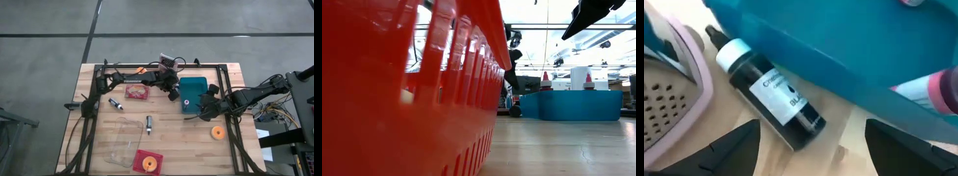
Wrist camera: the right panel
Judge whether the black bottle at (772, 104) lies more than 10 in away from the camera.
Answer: No
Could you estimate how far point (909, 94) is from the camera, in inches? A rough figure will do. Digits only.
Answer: 7
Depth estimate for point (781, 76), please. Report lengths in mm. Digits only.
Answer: 165
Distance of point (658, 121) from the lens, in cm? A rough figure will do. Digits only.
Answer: 14
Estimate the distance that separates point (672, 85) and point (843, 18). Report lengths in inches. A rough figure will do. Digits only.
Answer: 7
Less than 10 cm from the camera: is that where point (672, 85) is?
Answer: No
